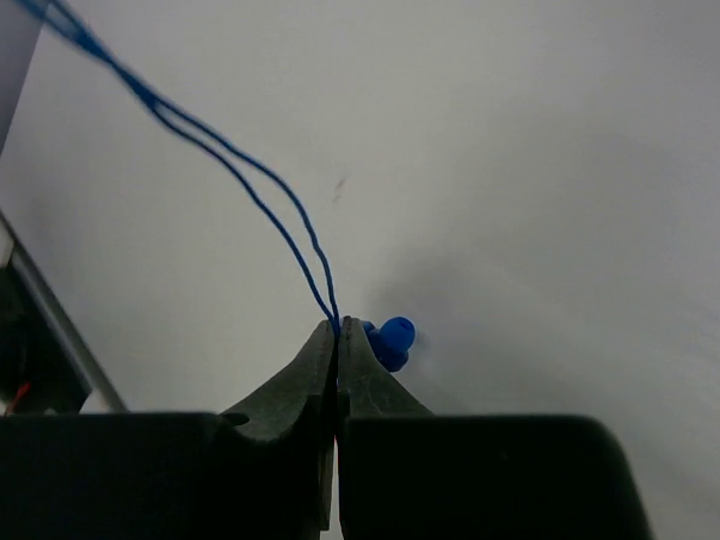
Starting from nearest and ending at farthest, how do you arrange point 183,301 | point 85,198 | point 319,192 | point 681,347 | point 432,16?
point 681,347, point 432,16, point 319,192, point 183,301, point 85,198

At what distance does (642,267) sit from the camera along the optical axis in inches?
5.57

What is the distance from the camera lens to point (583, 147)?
0.155 meters

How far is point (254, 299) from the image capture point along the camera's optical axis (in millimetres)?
238

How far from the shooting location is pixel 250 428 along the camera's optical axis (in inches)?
2.60

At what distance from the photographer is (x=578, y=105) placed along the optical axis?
6.18 inches

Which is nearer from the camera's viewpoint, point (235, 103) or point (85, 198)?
point (235, 103)

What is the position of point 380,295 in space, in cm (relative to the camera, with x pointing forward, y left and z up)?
(19.5, -0.8, -1.1)

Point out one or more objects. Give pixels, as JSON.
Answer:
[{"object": "cord", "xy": [213, 147]}]

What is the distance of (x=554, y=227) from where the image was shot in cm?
15.8

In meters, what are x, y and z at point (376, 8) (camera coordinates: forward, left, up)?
(0.212, -0.007, 0.118)

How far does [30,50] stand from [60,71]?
0.441ft

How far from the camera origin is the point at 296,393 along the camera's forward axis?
0.088 meters

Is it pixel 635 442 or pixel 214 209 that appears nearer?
pixel 635 442

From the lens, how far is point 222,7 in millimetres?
282

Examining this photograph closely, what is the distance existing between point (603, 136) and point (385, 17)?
0.113 meters

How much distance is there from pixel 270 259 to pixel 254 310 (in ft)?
0.087

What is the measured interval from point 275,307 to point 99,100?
10.22 inches
